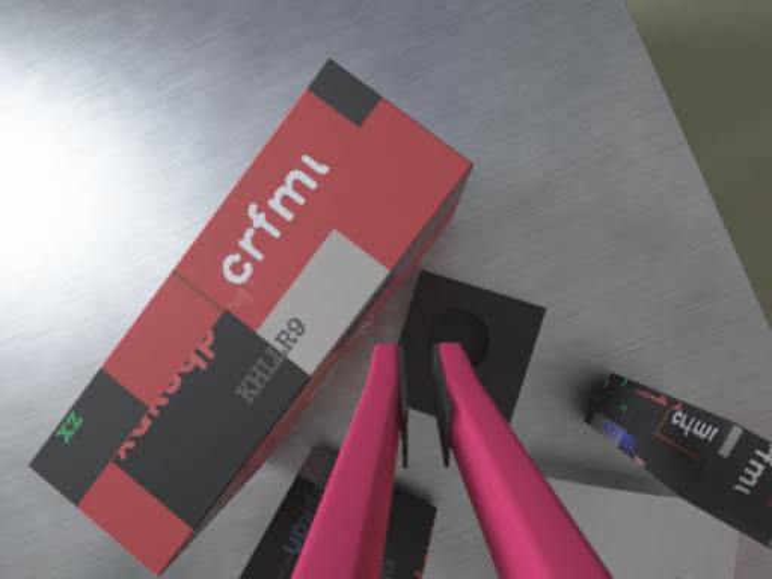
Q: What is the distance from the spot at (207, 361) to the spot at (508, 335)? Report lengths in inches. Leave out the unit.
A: 6.1
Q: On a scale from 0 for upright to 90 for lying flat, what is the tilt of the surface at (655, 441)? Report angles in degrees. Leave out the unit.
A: 0
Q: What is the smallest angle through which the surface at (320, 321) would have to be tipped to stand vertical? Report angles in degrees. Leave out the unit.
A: 90
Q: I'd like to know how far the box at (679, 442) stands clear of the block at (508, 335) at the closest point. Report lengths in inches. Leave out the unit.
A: 1.8
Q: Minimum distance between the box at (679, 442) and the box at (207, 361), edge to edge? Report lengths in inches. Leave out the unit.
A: 5.1
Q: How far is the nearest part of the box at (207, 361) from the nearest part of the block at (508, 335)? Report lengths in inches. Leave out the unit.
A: 0.2
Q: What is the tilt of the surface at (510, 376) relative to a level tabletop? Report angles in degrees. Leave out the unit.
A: 0
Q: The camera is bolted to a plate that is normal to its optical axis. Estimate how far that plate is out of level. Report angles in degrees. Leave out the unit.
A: 4
